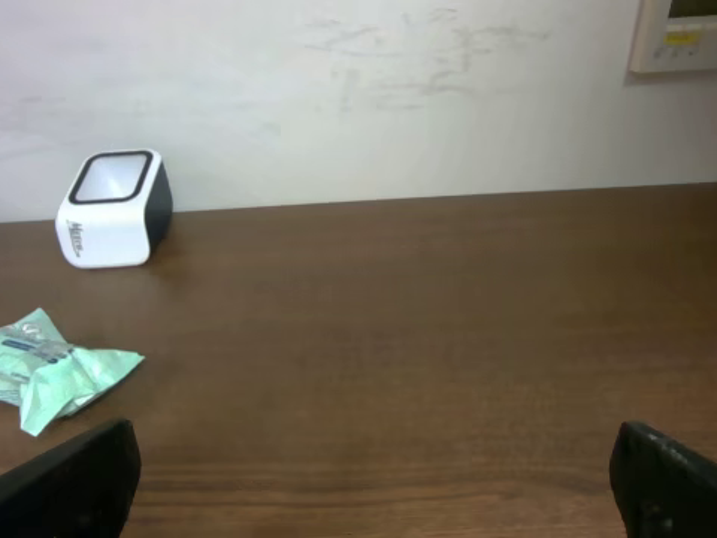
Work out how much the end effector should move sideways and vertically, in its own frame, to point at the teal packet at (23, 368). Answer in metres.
left 0.237 / down 0.126
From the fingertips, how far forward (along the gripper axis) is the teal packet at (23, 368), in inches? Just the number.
7.6
